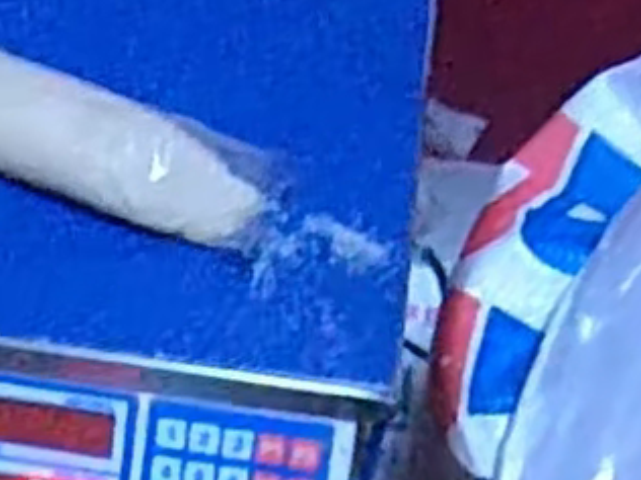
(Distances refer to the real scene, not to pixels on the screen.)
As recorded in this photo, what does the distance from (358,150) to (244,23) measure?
0.09 m

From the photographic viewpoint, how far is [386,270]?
54.1cm

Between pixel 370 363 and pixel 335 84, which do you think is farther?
pixel 335 84

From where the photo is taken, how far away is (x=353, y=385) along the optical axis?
51.9 centimetres

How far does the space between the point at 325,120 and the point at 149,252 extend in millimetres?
105

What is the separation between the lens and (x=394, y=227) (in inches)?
21.66

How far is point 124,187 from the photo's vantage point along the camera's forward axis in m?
0.52

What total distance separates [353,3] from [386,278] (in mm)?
145

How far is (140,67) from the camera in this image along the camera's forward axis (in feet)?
1.94

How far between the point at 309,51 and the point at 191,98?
0.195 ft

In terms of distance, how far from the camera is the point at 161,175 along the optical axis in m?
0.52

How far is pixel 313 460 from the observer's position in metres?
0.53

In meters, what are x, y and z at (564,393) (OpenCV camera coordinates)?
(0.086, 0.055, 0.469)

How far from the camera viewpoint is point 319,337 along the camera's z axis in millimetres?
530

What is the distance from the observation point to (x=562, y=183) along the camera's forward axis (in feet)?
1.86

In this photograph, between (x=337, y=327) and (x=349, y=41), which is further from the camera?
(x=349, y=41)

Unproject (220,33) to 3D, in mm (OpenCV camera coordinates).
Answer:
(-47, -97, 604)

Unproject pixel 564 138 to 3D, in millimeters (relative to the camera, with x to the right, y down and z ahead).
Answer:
(105, -44, 574)

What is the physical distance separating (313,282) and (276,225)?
2.9 centimetres

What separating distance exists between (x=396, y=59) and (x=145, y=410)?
19.7cm
